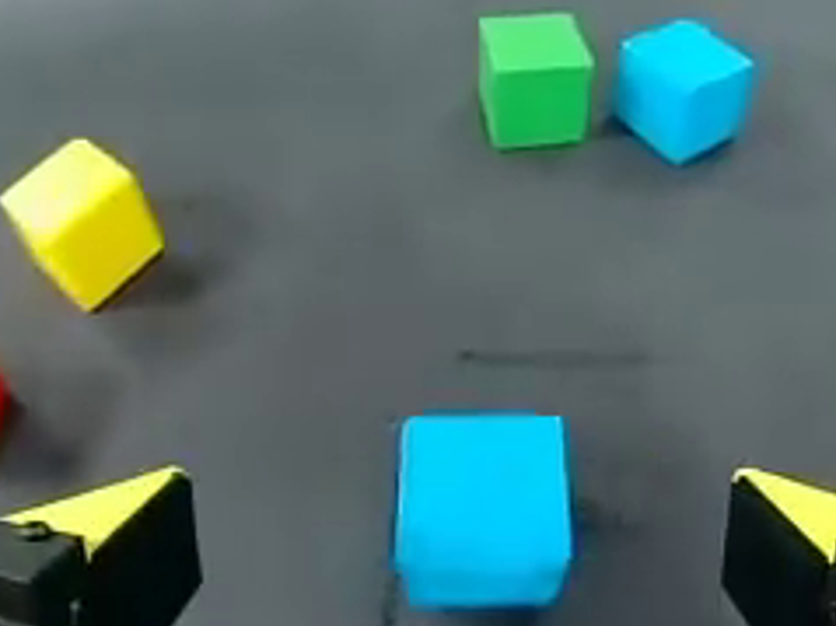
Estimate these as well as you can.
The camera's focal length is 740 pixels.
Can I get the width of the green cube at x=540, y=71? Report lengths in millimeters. The real width of the green cube at x=540, y=71 is roughly 32 mm.
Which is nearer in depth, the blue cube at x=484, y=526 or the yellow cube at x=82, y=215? Measured from the camera, the closer of the blue cube at x=484, y=526 and the yellow cube at x=82, y=215 is the blue cube.
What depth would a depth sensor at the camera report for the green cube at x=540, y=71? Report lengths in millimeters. Looking through the camera, the green cube at x=540, y=71 is about 213 mm away.
